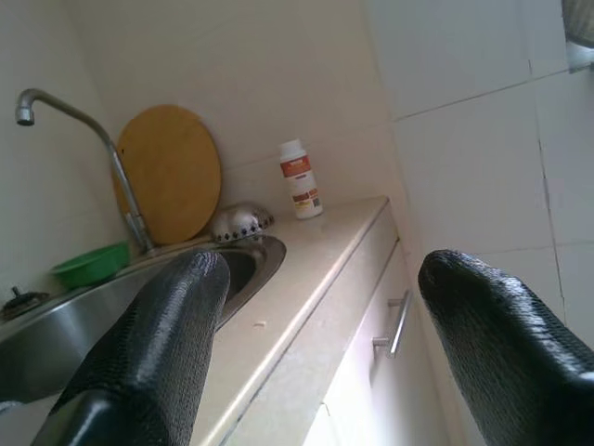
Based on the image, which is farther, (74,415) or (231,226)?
(231,226)

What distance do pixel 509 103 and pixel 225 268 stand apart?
55.2 centimetres

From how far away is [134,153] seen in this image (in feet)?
2.626

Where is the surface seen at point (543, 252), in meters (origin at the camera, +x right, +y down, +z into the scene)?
(0.369, 0.045, 0.566)

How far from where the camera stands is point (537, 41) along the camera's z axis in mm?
487

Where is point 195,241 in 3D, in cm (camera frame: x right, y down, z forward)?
(-20.1, 3.6, 74.0)

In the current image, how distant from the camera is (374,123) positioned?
0.613 meters

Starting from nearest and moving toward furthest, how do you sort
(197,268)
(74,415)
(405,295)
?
(74,415) < (197,268) < (405,295)

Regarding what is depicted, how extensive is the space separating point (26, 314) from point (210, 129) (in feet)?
1.449

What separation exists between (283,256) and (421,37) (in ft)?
1.223

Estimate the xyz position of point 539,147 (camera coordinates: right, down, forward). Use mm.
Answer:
(337, -105, 524)

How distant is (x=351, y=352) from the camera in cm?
39.0

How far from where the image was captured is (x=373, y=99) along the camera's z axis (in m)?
0.602

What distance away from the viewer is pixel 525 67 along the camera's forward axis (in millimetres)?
501

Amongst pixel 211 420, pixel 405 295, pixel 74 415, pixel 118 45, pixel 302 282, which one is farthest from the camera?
pixel 118 45

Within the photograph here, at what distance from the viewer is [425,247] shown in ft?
2.118

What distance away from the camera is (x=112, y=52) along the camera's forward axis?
80.2cm

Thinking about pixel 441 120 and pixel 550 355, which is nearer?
pixel 550 355

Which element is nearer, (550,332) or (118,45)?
(550,332)

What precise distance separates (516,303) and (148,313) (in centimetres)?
6.6

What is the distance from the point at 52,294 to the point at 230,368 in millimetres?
532

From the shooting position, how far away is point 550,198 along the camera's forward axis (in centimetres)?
53.9

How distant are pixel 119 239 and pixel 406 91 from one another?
64.7cm
